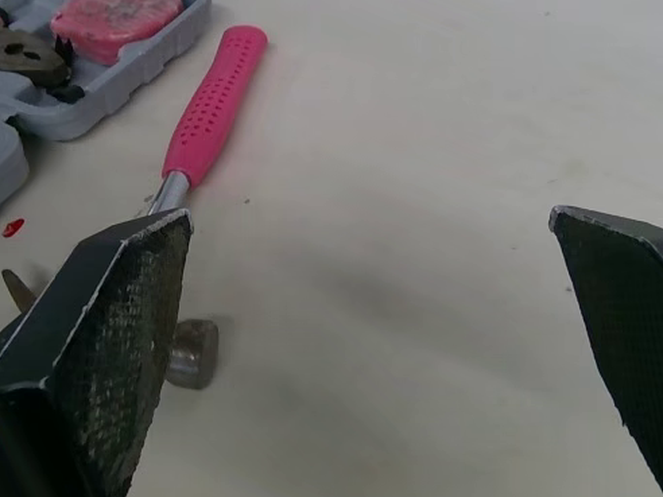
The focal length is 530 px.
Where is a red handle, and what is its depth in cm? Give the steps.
Location: (205, 125)
Opposite edges: (194, 94), (235, 114)
Size in pixels = √((235 − 194)² + (114 − 94)²) = 46 px
True size ≈ 2.0 cm
Distance = focal length × true size ÷ size in pixels = 530 × 2.0 ÷ 46 = 23.0 cm
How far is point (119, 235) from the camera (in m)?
0.076
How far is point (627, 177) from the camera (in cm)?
21.3
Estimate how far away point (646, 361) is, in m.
0.072
